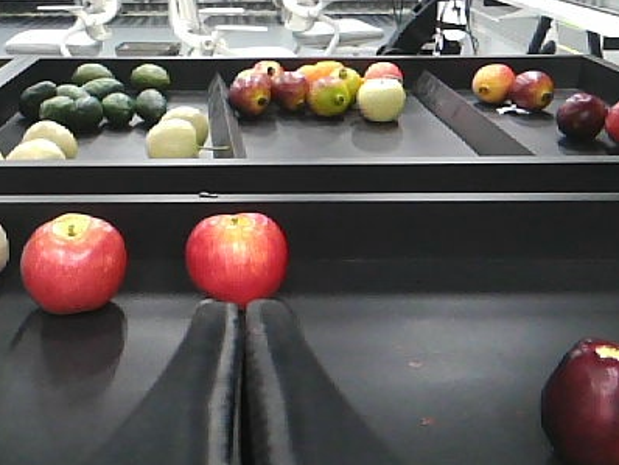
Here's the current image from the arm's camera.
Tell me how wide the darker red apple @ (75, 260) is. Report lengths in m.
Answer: 0.097 m.
